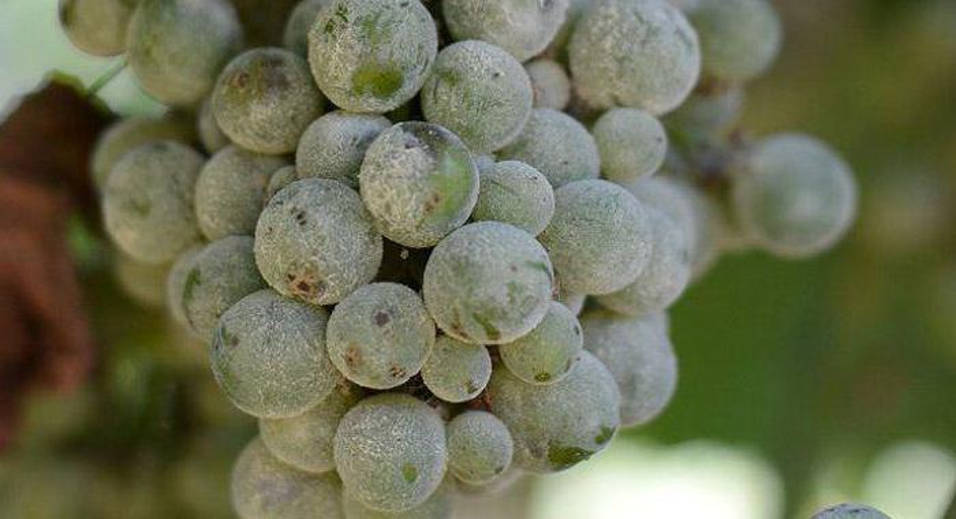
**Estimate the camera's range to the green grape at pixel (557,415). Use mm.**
It's about 209 mm away.

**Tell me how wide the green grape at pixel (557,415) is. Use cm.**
1.3 cm

